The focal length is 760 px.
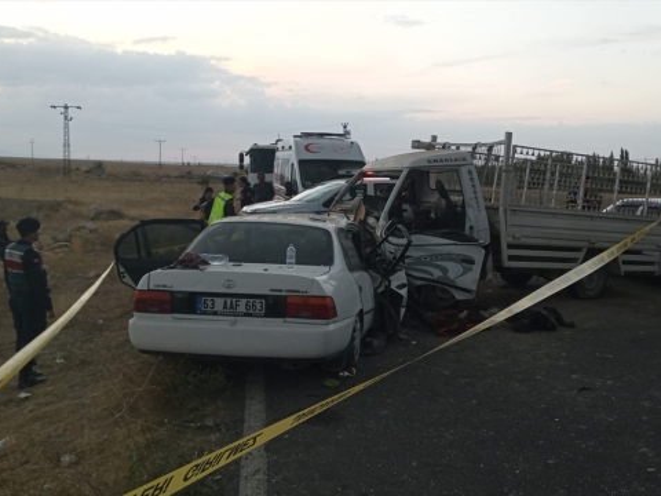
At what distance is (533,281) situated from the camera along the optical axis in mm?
12222

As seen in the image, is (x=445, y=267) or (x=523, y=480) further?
(x=445, y=267)

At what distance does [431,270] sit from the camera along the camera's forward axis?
8.84 m

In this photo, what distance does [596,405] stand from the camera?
5.60 m

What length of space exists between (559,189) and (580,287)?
1385 mm

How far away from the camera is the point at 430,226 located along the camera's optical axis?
9299 mm

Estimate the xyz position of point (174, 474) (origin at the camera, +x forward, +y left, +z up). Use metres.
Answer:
(3.93, 0.79, -1.15)

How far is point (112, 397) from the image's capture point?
651cm

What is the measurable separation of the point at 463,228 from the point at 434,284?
90 cm

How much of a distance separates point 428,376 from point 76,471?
9.65ft

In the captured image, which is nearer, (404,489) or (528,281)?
(404,489)

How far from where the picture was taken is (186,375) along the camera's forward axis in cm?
636

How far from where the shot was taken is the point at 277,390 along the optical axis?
20.3 ft

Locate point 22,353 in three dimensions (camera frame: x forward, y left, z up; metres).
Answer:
(6.15, 2.42, -0.83)

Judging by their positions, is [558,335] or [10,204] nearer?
[558,335]

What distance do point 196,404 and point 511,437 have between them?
7.95 ft

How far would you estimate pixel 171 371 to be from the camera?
21.3 ft

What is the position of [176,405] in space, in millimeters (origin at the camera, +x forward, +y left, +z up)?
(5893, 1169, -1204)

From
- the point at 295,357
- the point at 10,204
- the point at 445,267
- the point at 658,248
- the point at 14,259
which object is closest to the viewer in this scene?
the point at 295,357

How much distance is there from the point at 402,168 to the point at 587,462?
519 cm

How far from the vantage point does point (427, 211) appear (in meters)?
9.35

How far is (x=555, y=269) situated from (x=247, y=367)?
16.2 ft

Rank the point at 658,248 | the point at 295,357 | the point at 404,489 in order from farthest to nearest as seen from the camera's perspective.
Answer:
the point at 658,248
the point at 295,357
the point at 404,489
